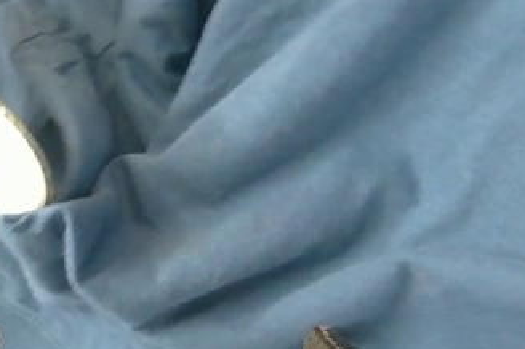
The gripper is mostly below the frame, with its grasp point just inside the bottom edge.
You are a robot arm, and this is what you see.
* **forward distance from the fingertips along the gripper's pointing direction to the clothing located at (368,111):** 2.7in
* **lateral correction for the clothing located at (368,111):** right
